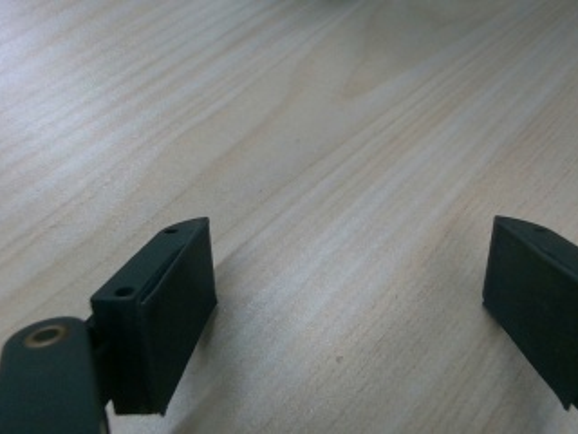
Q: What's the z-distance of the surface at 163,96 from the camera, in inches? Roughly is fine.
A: 6 in
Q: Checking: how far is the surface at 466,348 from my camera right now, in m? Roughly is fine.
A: 0.10 m
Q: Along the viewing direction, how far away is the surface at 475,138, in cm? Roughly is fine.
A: 13 cm
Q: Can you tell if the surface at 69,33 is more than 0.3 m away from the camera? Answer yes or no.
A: no
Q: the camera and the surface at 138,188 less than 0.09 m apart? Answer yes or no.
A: no
